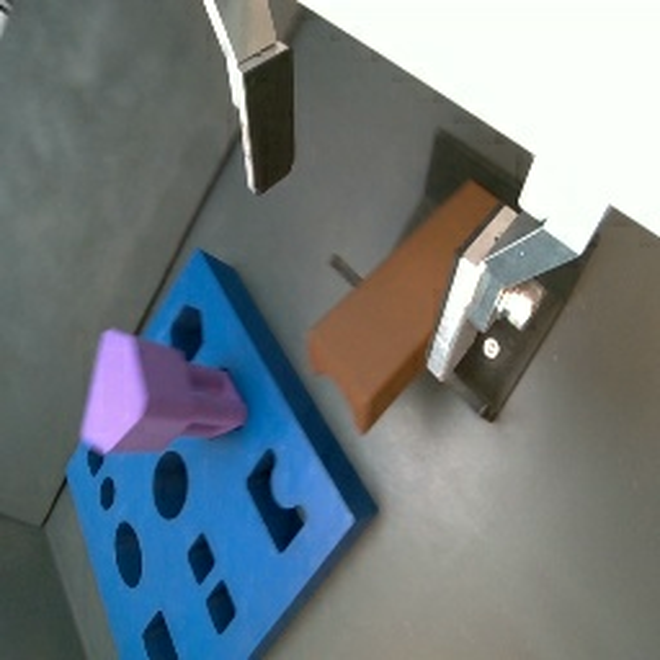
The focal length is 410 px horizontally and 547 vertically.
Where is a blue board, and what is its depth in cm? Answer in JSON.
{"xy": [197, 547], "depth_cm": 33.4}
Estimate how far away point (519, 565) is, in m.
0.264
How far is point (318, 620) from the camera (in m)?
0.321
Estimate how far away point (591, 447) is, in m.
0.255
